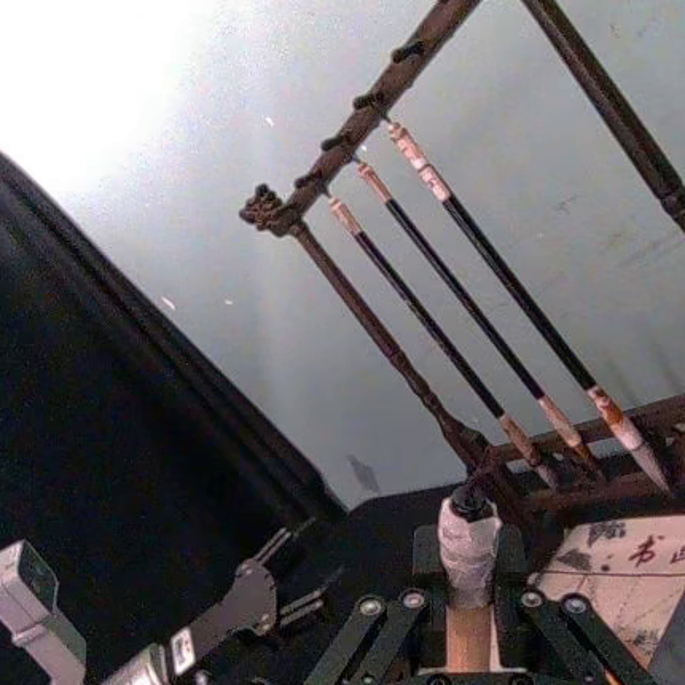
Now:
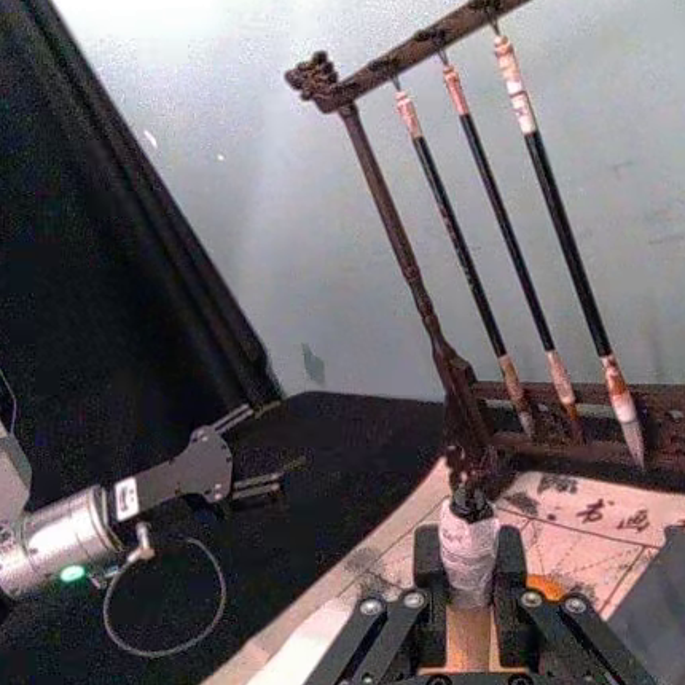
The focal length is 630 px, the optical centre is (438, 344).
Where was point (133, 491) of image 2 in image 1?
[188, 641]
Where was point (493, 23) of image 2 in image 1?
[383, 114]
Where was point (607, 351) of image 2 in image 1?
[591, 383]
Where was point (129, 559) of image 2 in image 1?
out of view
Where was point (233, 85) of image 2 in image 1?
[219, 235]
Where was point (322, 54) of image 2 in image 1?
[263, 187]
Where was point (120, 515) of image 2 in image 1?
[178, 669]
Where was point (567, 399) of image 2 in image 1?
[573, 441]
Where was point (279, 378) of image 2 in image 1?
[338, 494]
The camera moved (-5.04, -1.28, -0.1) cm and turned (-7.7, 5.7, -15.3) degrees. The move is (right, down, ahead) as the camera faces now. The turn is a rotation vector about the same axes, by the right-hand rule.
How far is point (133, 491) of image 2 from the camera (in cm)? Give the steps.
Same point in image 1: (188, 641)
Lens distortion: small
Without the rotation = (188, 641) rotated by (7.7, -5.7, 15.3) degrees = (66, 473)
Parallax in x = 66 − 133 = -67 px
Pixels from centre = 66 − 438 = -372 px
Depth = (focal length × move right − pixels from centre × move ahead) ÷ parallax = (630 × (-5.04) − (-372) × (-0.1)) ÷ (-67) = (-3175.2 − 37.2) ÷ (-67) = -3212.4 ÷ (-67) = 47.9 cm
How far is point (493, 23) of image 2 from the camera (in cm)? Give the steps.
Same point in image 1: (383, 114)
Lens distortion: small
Without the rotation = (383, 114) rotated by (7.7, -5.7, 15.3) degrees = (394, -5)
Parallax in x = 394 − 493 = -99 px
Pixels from centre = 394 − 438 = -44 px
Depth = (focal length × move right − pixels from centre × move ahead) ÷ parallax = (630 × (-5.04) − (-44) × (-0.1)) ÷ (-99) = (-3175.2 − 4.4) ÷ (-99) = -3179.6 ÷ (-99) = 32.1 cm
